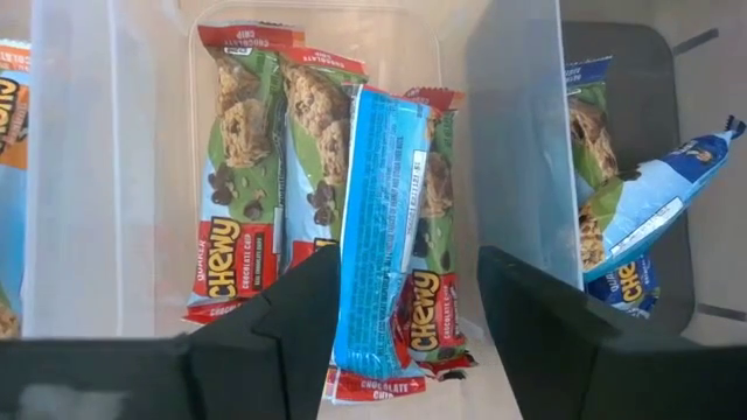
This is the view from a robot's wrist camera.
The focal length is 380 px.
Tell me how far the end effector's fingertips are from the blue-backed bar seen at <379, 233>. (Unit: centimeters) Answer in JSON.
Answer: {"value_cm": 3.3}
